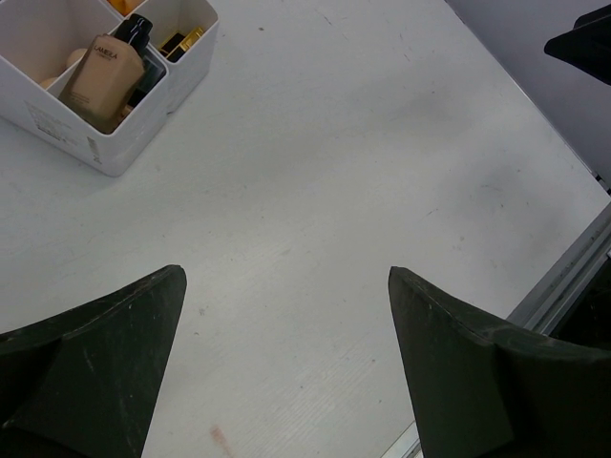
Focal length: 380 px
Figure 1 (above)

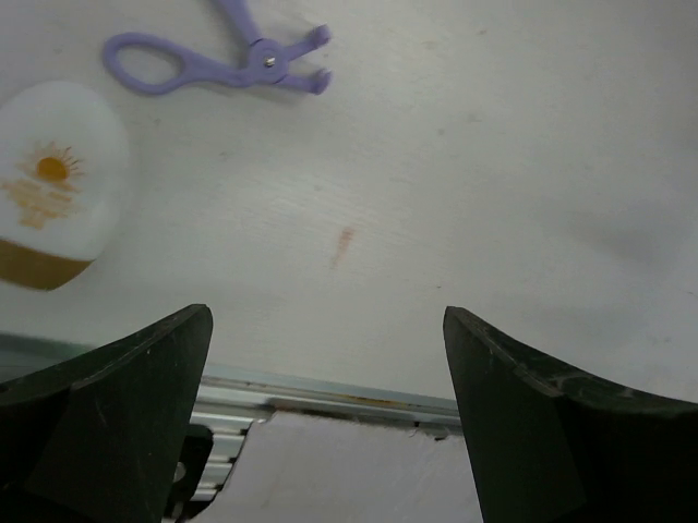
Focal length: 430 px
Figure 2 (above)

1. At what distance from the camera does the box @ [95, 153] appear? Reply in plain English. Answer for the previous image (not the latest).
0.317 m.
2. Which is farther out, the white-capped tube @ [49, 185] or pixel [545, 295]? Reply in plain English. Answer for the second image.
Pixel [545, 295].
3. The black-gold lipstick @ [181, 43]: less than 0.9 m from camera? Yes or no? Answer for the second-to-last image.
yes
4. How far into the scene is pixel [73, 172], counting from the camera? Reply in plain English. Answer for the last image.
Depth: 0.189 m.
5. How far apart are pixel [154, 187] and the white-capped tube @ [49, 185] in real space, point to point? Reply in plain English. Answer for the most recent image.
0.047 m
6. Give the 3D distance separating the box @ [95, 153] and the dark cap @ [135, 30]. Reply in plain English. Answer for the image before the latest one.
Looks like 0.105 m.
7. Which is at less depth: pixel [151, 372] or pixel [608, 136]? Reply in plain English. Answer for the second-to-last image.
Pixel [151, 372] is closer to the camera.
